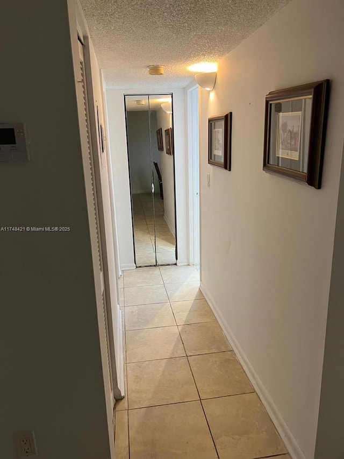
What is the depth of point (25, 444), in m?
1.380
